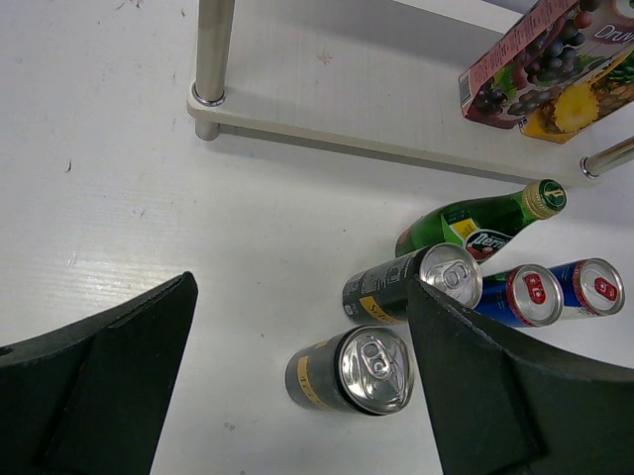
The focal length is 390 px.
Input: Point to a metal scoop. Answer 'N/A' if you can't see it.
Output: N/A
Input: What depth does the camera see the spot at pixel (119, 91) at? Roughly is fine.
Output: about 40 centimetres
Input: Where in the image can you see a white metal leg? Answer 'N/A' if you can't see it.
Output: (210, 49)
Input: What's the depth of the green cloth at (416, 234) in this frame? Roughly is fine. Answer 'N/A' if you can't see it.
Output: N/A
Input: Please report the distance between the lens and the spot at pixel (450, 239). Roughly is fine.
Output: about 35 centimetres
